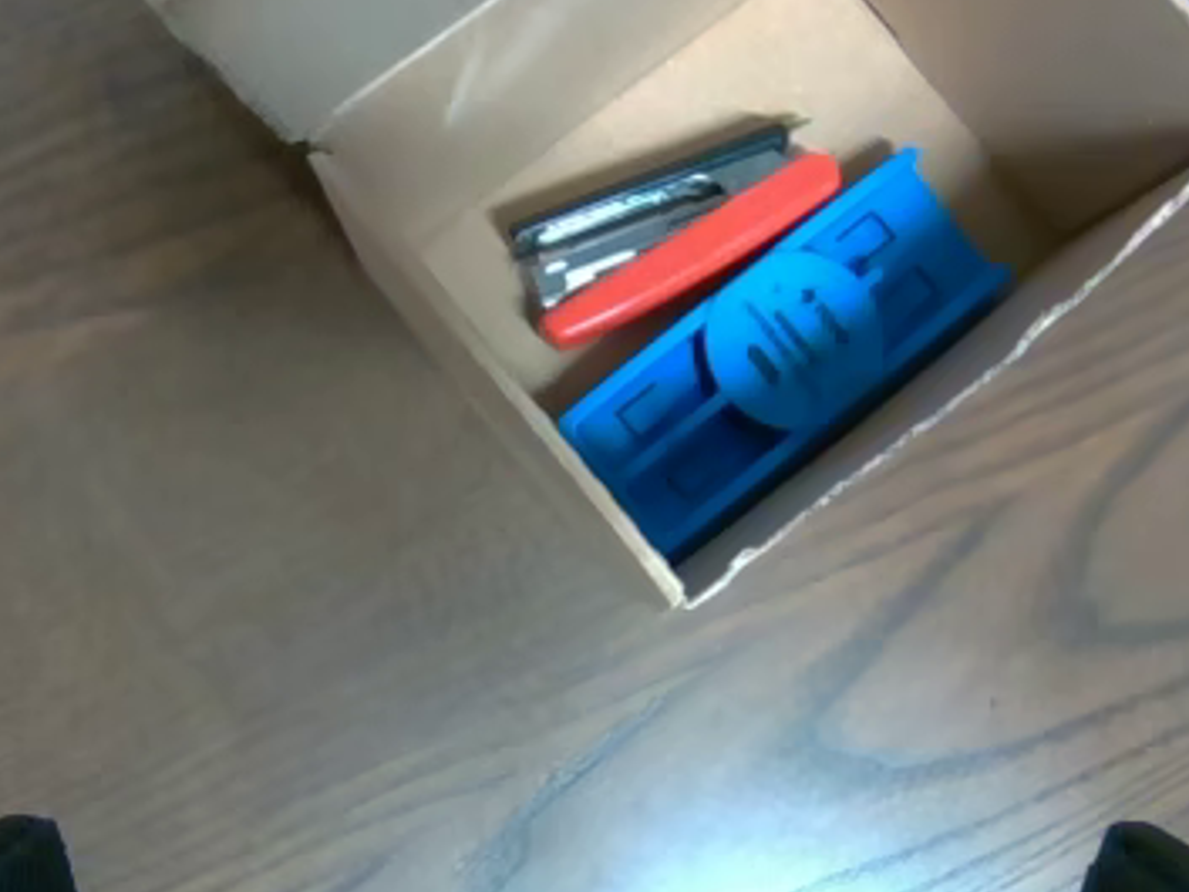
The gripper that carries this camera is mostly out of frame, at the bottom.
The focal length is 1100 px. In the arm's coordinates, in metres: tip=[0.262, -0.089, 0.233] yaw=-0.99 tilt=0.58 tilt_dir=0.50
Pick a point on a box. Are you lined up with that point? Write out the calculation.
Box: pixel (496, 38)
Where the gripper would land: (520, 701)
Offset right in the image ≈ -0.009 m
Offset up in the image ≈ 0.165 m
Image right, in the arm's axes = (cos(yaw), sin(yaw)) = (cos(-0.99), sin(-0.99)) = (0.549, -0.836)
Image up, in the arm's axes = (-sin(yaw), cos(yaw)) = (0.836, 0.549)
Move = offset right · image right + offset up · image up = -0.009 · (0.549, -0.836) + 0.165 · (0.836, 0.549) = (0.133, 0.098) m
New position = tip + move = (0.262, -0.089) + (0.133, 0.098) = (0.395, 0.009) m
Length of the move = √(0.133² + 0.098²) = 0.165 m
Lined up (within 0.02 m)? 0.165 ≥ 0.02, so no
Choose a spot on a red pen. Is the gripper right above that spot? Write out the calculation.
Red pen: pixel (773, 207)
Where the gripper would land: (520, 701)
Offset right in the image ≈ 0.074 m
Offset up in the image ≈ 0.150 m
Image right, in the arm's axes = (cos(yaw), sin(yaw)) = (cos(-0.99), sin(-0.99)) = (0.549, -0.836)
Image up, in the arm's axes = (-sin(yaw), cos(yaw)) = (0.836, 0.549)
Move = offset right · image right + offset up · image up = 0.074 · (0.549, -0.836) + 0.150 · (0.836, 0.549) = (0.166, 0.020) m
New position = tip + move = (0.262, -0.089) + (0.166, 0.020) = (0.428, -0.069) m
Length of the move = √(0.166² + 0.020²) = 0.167 m
Lined up (within 0.02 m)? 0.167 ≥ 0.02, so no
